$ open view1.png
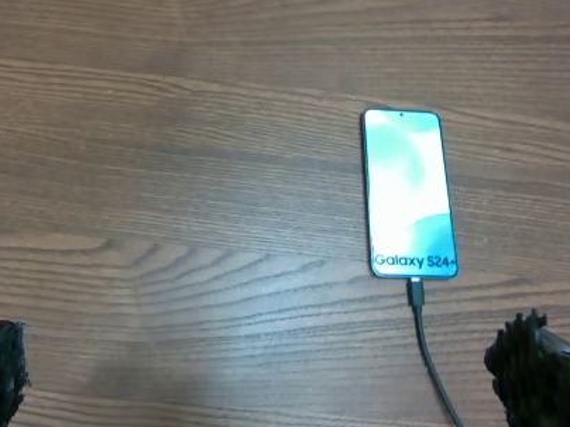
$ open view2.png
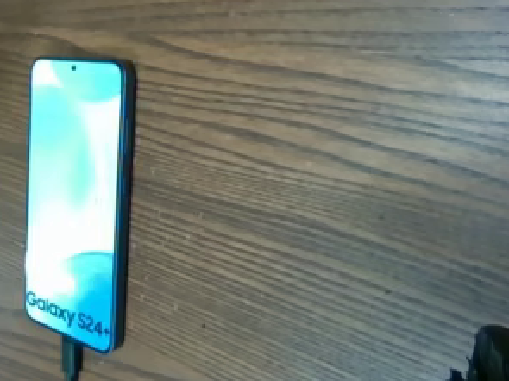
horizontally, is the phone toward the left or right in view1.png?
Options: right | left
right
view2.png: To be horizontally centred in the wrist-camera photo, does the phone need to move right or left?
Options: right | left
right
